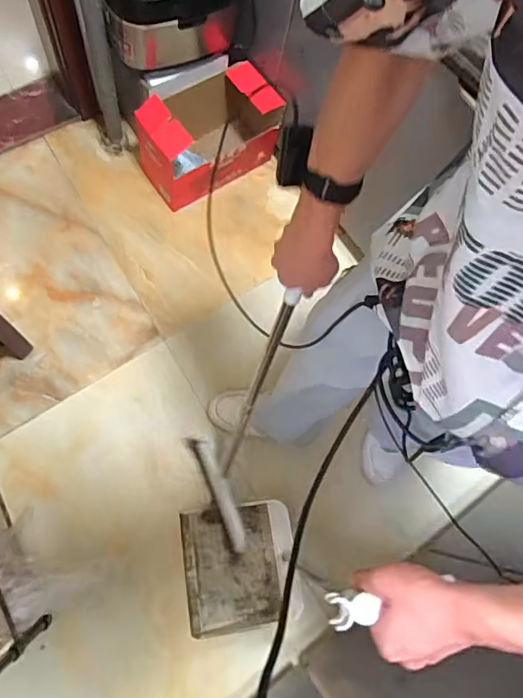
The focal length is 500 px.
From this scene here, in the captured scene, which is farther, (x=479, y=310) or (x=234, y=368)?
(x=234, y=368)

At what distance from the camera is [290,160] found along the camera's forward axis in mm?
525

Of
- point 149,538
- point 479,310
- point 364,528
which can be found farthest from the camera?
point 364,528

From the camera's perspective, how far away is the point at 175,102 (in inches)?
49.88

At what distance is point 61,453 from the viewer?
49.39 inches

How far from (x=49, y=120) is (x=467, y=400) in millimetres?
1510

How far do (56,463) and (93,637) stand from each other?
0.353m

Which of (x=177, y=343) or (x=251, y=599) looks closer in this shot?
(x=251, y=599)

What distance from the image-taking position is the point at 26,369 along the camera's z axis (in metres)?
1.280

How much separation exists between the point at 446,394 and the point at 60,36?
1.561 metres

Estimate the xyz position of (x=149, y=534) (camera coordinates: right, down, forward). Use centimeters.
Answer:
(-26.4, 39.1, 123.6)

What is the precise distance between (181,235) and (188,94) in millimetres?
403

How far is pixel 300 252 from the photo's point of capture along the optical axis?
21.94 inches

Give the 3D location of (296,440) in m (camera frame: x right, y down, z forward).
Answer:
(0.069, 0.188, 1.250)

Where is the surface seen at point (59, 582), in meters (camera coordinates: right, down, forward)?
(-0.402, 0.431, 1.072)

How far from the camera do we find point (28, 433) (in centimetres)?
124.7

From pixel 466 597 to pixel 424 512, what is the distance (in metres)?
0.924

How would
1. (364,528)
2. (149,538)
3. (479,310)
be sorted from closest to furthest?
(479,310)
(149,538)
(364,528)

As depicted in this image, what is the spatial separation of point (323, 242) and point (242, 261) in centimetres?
95.4

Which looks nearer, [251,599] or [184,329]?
[251,599]

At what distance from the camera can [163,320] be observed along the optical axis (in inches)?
54.36

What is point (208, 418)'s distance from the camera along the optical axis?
4.302 feet

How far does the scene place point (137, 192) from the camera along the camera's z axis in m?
1.442
